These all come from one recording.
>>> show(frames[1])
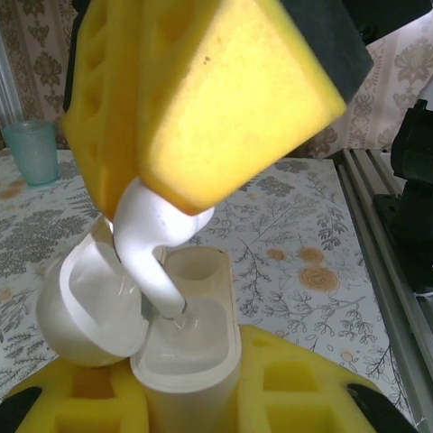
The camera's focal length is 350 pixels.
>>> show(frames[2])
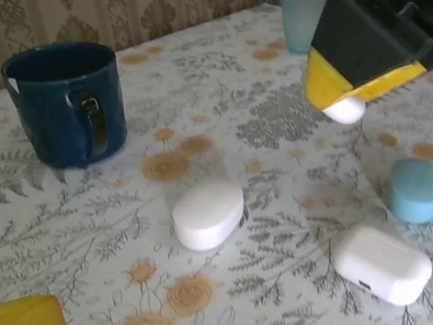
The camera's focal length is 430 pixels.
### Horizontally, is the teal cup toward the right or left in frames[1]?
left

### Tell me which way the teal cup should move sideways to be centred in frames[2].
left

